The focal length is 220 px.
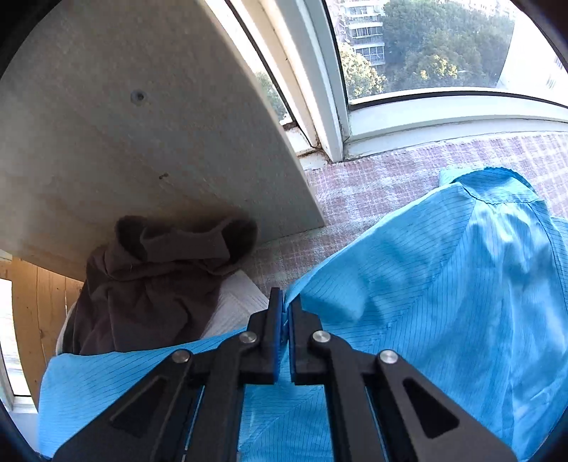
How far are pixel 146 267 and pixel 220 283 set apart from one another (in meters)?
0.077

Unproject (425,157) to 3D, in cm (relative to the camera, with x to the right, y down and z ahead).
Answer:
(16.7, -9.4, 20.6)

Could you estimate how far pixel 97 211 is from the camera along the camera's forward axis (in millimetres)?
129

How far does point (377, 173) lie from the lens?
0.733 feet

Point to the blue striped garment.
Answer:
[444,284]

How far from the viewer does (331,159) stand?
9.16 inches

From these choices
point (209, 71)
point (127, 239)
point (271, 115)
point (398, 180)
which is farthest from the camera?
point (398, 180)

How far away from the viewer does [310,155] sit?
24.1cm

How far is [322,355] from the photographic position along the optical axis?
67 mm

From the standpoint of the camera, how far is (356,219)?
0.729ft

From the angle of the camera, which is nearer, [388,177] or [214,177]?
[214,177]

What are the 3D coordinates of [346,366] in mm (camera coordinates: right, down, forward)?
(19, 40, 57)

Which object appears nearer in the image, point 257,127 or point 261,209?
point 257,127

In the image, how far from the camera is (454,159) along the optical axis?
193 millimetres

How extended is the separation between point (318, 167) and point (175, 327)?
224mm

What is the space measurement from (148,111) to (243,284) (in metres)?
0.183

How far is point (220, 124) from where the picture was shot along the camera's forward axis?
0.313 feet

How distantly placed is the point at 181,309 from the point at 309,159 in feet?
0.688
